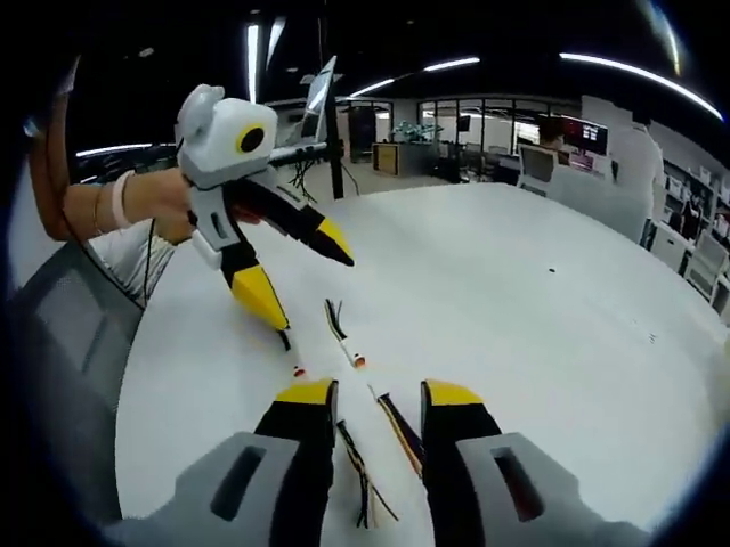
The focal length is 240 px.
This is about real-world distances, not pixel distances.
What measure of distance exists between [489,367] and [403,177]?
4.805 metres

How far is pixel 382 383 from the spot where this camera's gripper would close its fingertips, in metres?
0.055

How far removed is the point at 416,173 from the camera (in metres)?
4.653

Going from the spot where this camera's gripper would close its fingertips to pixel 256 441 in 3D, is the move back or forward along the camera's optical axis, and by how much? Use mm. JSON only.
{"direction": "back", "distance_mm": 74}

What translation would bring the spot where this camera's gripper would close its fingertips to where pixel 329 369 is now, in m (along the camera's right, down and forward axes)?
(-0.047, 0.024, 0.058)

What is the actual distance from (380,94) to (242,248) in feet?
22.328

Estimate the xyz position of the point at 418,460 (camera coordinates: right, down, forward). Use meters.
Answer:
(0.030, 0.121, 0.118)

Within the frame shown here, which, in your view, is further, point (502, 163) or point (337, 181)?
point (502, 163)

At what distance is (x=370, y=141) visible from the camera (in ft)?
17.463

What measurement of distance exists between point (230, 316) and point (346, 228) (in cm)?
26.7

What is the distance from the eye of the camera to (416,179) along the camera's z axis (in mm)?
4333

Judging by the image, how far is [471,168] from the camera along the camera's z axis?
14.447 feet

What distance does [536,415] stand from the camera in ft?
0.425

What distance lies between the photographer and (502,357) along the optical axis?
18.4 centimetres

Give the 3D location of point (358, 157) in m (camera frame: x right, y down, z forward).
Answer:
(-0.335, -2.885, 5.404)

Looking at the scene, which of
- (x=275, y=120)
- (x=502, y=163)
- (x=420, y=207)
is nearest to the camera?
(x=275, y=120)

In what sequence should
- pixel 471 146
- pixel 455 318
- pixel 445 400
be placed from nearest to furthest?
pixel 445 400, pixel 455 318, pixel 471 146

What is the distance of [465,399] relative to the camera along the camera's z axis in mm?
86

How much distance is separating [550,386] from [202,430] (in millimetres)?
292

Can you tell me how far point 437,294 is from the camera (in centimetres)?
26.6

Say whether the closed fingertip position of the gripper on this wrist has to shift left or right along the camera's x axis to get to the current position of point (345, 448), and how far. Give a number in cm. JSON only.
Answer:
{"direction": "left", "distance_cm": 3.0}

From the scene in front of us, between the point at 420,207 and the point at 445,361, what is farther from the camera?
the point at 420,207

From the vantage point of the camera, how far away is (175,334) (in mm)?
207

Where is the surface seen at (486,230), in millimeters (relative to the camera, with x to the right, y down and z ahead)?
(222, -85, 423)

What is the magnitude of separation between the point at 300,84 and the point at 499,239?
19.024 feet

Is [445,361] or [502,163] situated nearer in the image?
[445,361]

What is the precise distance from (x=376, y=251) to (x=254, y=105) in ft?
0.856
